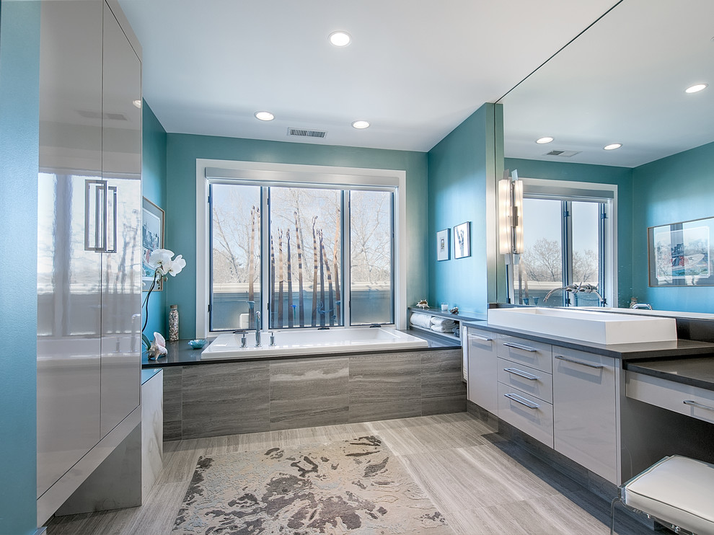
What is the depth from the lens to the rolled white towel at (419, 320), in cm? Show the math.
Opposite edges: (409, 318), (430, 322)
Actual size across the view ≈ 22.8 cm
Apparent size = sqrt((430 - 409)^2 + (322 - 318)^2) = 21 px
Focal length ≈ 390 px
Depth = focal length * actual size / apparent size = 390 * 22.8 / 21 = 423.4 cm
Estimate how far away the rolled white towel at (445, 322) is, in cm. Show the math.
Opposite edges: (430, 321), (457, 324)
Actual size across the view ≈ 25.2 cm
Apparent size = sqrt((457 - 430)^2 + (324 - 321)^2) = 27 px
Depth = focal length * actual size / apparent size = 390 * 25.2 / 27 = 364.0 cm
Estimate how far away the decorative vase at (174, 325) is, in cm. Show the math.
Opposite edges: (173, 304), (173, 341)
Actual size across the view ≈ 35.6 cm
Apparent size = 341 - 304 = 37 px
Depth = focal length * actual size / apparent size = 390 * 35.6 / 37 = 375.2 cm
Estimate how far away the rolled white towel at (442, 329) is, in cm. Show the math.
Opposite edges: (430, 328), (453, 329)
Actual size across the view ≈ 21.5 cm
Apparent size = sqrt((453 - 430)^2 + (329 - 328)^2) = 23 px
Depth = focal length * actual size / apparent size = 390 * 21.5 / 23 = 364.6 cm
